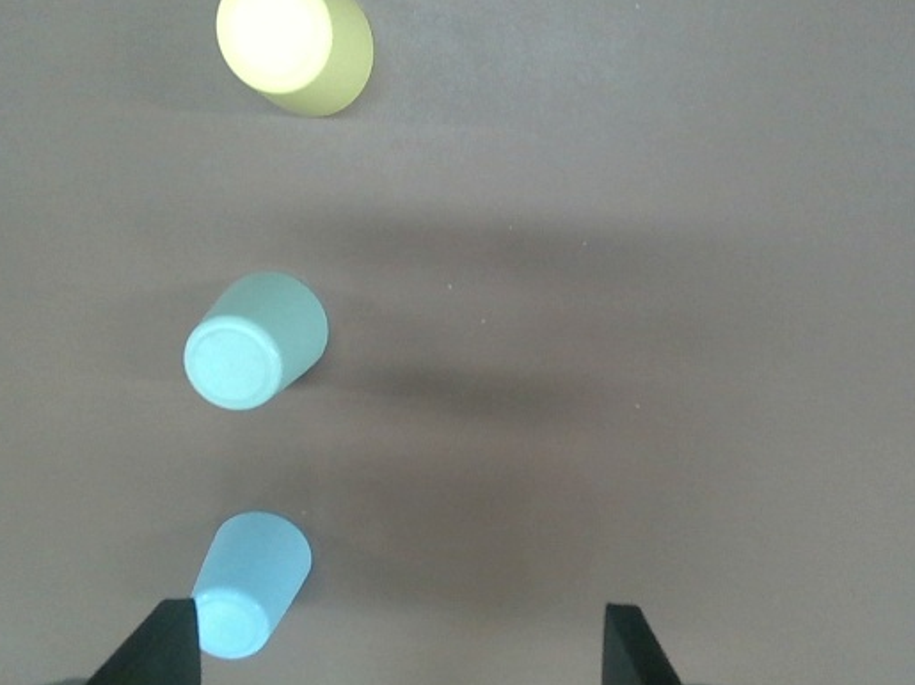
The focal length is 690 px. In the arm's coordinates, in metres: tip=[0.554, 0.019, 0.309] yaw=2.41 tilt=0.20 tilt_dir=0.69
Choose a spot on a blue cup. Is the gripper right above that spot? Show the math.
Blue cup: at (262, 334)
Spot straight below the gripper: (446, 315)
Offset right in the picture ≈ -0.100 m
Offset up in the picture ≈ 0.010 m, ignoring height (the point only appears below the landing spot because of the viewpoint)
Picture right, in the arm's axes = (cos(yaw), sin(yaw)) = (cos(2.41), sin(2.41)) = (-0.744, 0.668)
Picture up, in the arm's axes = (-sin(yaw), cos(yaw)) = (-0.668, -0.744)
Move = offset right * picture right + offset up * picture up = -0.100 * (-0.744, 0.668) + 0.010 * (-0.668, -0.744) = (0.068, -0.074) m
Target = tip + move = (0.554, 0.019) + (0.068, -0.074) = (0.622, -0.055) m
Distance to move = sqrt(0.068^2 + (-0.074)^2) = 0.100 m
Lined up (within 0.02 m)? 0.100 >= 0.02, so no
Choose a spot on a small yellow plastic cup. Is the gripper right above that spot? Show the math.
Small yellow plastic cup: at (294, 36)
Spot straight below the gripper: (446, 315)
Offset right in the picture ≈ -0.069 m
Offset up in the picture ≈ 0.160 m
Picture right, in the arm's axes = (cos(yaw), sin(yaw)) = (cos(2.41), sin(2.41)) = (-0.744, 0.668)
Picture up, in the arm's axes = (-sin(yaw), cos(yaw)) = (-0.668, -0.744)
Move = offset right * picture right + offset up * picture up = -0.069 * (-0.744, 0.668) + 0.160 * (-0.668, -0.744) = (-0.056, -0.165) m
Target = tip + move = (0.554, 0.019) + (-0.056, -0.165) = (0.498, -0.146) m
Distance to move = sqrt((-0.056)^2 + (-0.165)^2) = 0.174 m
Lined up (within 0.02 m)? 0.174 >= 0.02, so no
